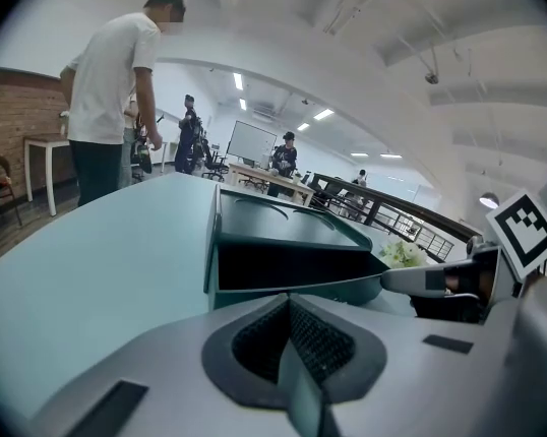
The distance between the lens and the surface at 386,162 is 4.64m.
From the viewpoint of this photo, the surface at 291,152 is 2.58m away.
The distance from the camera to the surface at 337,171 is 5.49m.
